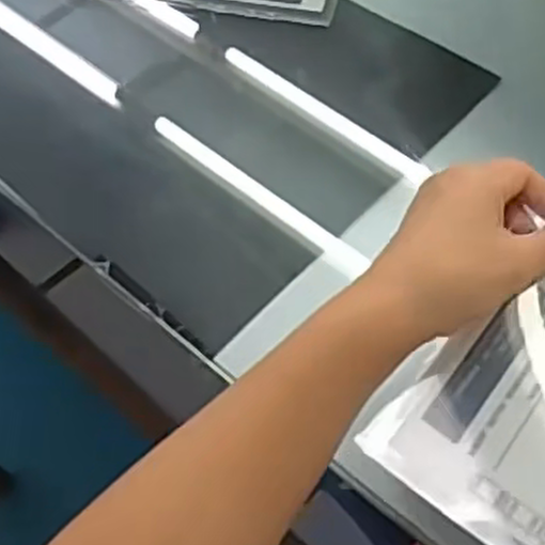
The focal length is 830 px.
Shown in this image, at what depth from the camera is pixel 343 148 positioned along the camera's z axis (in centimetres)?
145.7

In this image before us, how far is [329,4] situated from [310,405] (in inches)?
18.62

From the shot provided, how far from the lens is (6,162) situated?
53.88 inches

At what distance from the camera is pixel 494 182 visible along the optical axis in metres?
0.394

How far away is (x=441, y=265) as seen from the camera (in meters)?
0.368

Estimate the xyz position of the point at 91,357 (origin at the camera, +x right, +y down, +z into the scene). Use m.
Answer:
(-0.282, 0.131, 1.361)

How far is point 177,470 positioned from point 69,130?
3.914 ft

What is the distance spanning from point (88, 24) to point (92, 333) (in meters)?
0.816

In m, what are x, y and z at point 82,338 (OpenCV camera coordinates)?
(-0.294, 0.100, 1.350)

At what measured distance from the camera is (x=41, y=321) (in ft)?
4.534

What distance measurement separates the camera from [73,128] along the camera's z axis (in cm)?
145.2

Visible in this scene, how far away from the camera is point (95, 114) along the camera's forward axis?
4.915 feet

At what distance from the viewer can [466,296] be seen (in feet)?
1.216

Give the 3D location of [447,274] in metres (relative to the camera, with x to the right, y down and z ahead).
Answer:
(0.079, 0.001, 0.368)

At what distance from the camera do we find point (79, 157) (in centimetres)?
144.6
